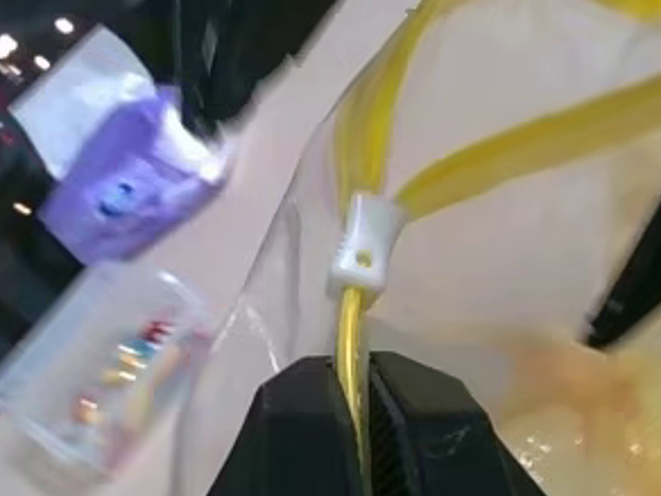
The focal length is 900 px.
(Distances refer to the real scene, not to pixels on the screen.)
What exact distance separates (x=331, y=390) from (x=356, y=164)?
0.049 m

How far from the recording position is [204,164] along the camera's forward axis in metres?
0.606

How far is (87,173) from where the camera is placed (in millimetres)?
618

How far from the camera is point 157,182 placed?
612mm

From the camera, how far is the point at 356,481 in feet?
0.234

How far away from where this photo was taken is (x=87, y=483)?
16.88 inches

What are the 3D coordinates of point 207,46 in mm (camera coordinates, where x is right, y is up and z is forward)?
(-15, 24, 108)

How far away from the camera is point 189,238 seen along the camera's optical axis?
592 mm

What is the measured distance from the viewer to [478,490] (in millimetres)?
70

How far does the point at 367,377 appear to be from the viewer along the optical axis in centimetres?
9.1

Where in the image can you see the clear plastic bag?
(535, 279)

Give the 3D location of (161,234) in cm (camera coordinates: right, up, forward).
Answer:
(-12.1, 0.8, 63.2)
